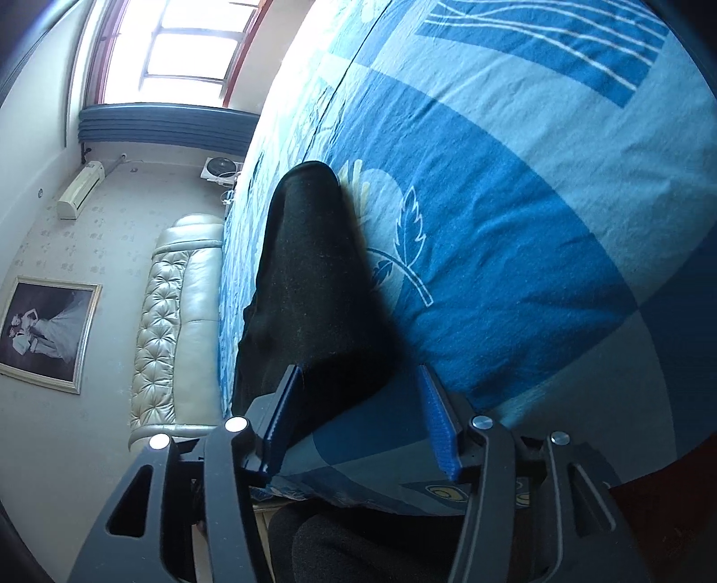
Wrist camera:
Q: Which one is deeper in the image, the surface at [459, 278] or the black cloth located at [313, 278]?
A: the black cloth located at [313, 278]
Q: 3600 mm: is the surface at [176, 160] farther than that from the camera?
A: no
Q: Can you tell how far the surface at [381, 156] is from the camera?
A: 14.9 cm
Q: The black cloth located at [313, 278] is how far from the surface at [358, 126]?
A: 13.1 cm
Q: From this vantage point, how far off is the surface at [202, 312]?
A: 136.4 cm
